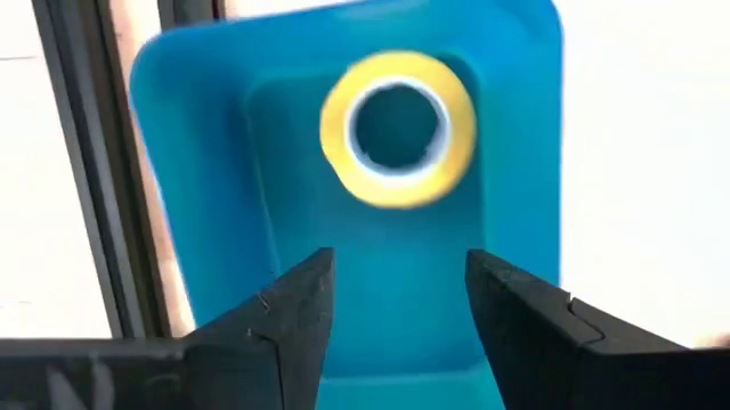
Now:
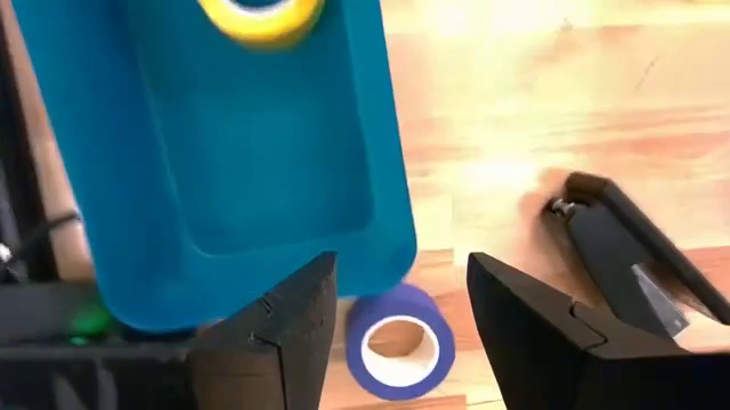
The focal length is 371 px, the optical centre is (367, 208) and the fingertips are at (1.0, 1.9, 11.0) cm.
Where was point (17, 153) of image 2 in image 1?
[149, 280]
